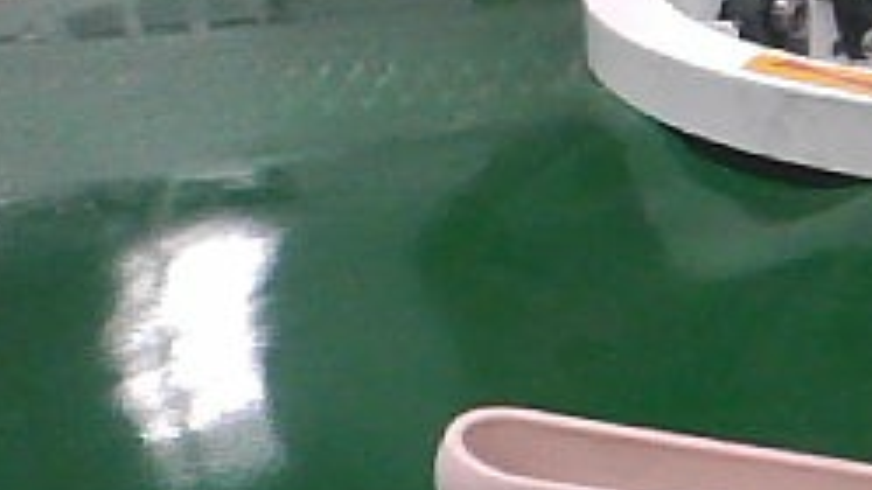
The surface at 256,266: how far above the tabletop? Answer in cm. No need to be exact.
It's 0 cm up.
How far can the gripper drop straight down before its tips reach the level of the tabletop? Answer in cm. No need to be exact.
The drop is 17 cm.
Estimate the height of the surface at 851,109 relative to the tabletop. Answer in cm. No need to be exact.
It's 3 cm up.
